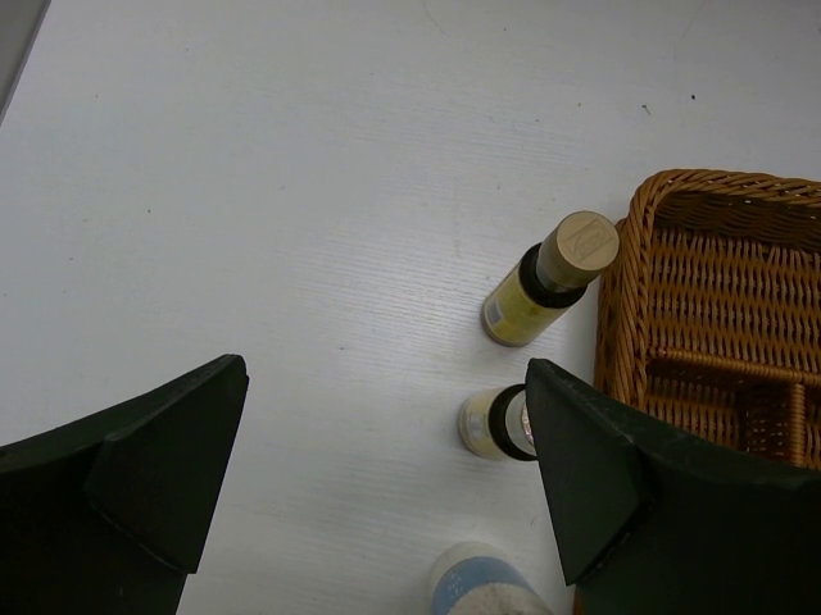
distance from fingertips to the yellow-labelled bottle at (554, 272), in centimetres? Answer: 11.3 cm.
